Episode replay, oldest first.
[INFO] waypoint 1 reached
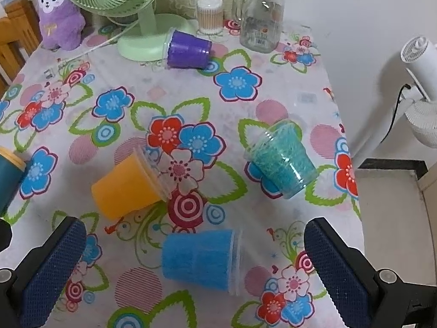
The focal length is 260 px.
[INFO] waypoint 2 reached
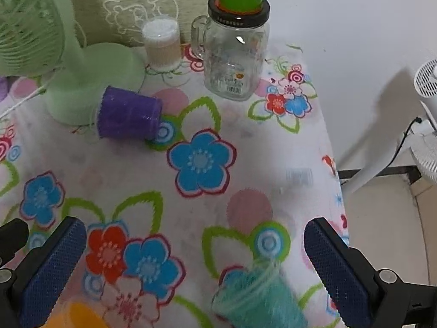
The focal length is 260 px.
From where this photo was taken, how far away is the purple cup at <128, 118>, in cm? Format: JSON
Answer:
{"result_cm": 30.5}
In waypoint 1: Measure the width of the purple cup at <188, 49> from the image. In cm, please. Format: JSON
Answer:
{"result_cm": 7.7}
